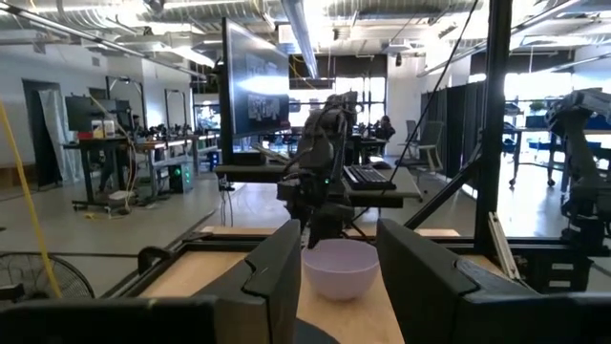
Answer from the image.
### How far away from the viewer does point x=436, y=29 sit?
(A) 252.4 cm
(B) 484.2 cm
B

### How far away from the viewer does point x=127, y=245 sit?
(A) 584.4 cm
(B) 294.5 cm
B

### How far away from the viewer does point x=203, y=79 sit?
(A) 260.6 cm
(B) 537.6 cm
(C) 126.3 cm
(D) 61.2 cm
B

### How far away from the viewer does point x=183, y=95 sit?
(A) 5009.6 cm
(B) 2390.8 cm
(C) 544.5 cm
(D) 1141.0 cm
C

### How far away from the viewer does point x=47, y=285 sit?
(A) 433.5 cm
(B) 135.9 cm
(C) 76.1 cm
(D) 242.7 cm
B

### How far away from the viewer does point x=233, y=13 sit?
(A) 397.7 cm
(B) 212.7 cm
A

